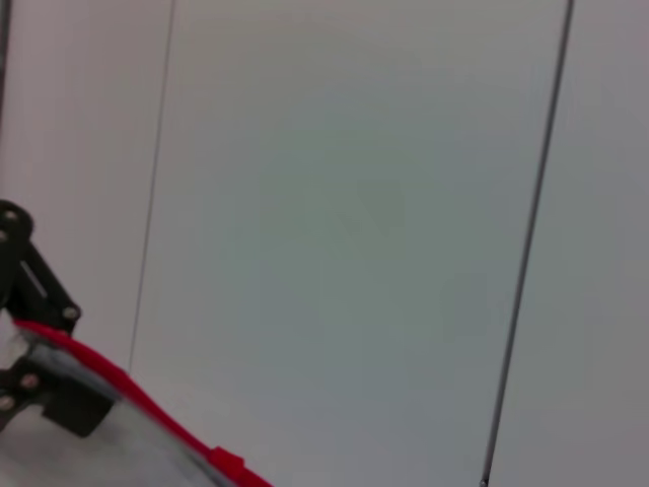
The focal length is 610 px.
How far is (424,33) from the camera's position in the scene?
373 mm

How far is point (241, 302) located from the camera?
49.2cm

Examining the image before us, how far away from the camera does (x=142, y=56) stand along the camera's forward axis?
575 millimetres

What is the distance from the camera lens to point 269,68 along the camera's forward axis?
1.513 feet

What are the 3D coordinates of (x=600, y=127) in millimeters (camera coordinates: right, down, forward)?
(134, -58, 308)

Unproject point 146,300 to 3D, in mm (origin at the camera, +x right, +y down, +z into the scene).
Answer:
(-176, 53, 587)

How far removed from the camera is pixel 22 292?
0.574ft

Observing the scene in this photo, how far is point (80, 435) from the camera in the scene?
174mm

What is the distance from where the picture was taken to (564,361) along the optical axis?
32.1cm

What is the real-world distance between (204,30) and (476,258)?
1.006 ft

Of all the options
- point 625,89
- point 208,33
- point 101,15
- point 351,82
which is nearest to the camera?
point 625,89

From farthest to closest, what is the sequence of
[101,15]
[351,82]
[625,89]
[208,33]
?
1. [101,15]
2. [208,33]
3. [351,82]
4. [625,89]

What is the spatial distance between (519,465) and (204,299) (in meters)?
0.292

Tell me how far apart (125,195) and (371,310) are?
0.321 meters

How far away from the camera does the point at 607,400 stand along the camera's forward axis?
308mm

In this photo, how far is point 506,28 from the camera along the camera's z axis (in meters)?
0.339

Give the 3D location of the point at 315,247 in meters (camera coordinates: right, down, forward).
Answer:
(-0.011, 0.002, 0.436)

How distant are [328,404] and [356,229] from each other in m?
0.125

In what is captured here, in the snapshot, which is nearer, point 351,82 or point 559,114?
point 559,114

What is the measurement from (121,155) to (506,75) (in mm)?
406

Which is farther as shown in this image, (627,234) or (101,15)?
(101,15)

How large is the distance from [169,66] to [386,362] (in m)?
0.330
